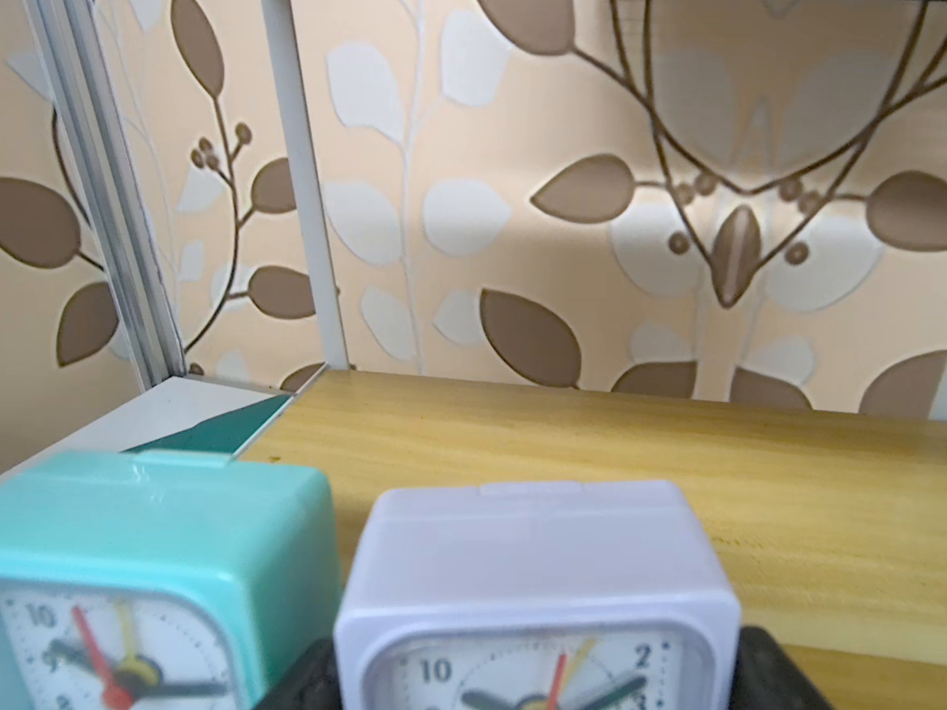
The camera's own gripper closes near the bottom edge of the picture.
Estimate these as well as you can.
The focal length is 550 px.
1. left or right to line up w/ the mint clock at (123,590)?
To line up with the mint clock at (123,590), the gripper must shift left.
